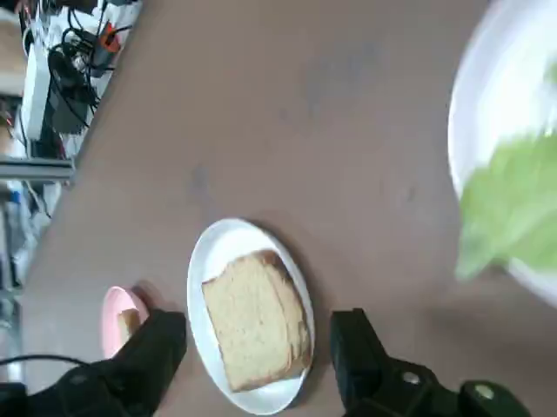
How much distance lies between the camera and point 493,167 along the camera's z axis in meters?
0.17

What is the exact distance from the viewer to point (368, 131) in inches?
9.30

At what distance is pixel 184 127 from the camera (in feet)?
1.39

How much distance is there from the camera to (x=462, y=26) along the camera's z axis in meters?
0.19

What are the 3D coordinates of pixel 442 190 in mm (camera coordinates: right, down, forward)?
(97, -13, 202)

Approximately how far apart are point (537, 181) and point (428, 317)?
0.10 meters

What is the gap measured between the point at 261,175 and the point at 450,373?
215 mm

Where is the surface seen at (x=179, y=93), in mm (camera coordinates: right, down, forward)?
(-129, -152, 427)

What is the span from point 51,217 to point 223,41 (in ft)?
3.06

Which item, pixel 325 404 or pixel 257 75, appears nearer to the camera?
pixel 325 404

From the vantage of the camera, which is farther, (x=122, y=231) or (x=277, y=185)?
(x=122, y=231)

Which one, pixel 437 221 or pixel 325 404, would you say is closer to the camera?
pixel 437 221

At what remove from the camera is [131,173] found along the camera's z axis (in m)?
0.55

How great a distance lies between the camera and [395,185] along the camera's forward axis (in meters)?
0.22

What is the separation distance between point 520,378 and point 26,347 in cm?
192.6

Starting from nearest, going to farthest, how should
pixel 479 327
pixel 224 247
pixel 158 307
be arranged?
pixel 479 327, pixel 224 247, pixel 158 307

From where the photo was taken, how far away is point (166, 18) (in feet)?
1.47

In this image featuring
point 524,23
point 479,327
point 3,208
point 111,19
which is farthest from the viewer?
point 3,208

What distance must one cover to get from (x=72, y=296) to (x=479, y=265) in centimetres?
97.7

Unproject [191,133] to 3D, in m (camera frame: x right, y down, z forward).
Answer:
(-0.109, -0.096, 0.409)

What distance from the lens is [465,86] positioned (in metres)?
0.17

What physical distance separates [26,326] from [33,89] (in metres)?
1.26

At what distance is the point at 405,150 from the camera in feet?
0.71
